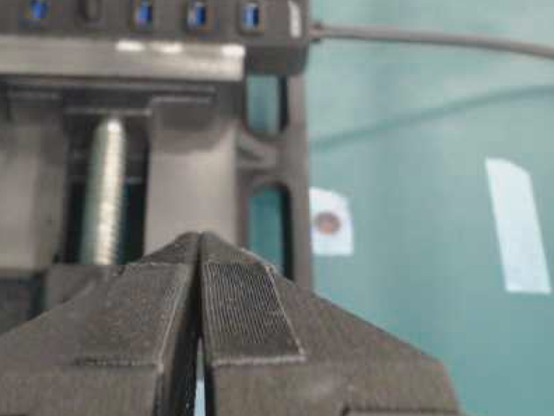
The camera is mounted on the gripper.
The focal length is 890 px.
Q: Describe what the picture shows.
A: A dark gripper's closed fingers point toward a metal vise with a threaded screw, with a black USB hub at its far end, on a teal surface bearing white patches.
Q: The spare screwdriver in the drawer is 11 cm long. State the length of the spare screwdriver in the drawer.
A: The spare screwdriver is 11 cm long.
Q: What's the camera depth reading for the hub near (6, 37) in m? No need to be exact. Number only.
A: 0.33
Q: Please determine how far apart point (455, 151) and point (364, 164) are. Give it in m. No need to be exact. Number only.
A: 0.04
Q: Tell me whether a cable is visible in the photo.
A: Yes, a cable is visible.
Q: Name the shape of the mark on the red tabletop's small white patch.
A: Round, but the tabletop is teal.
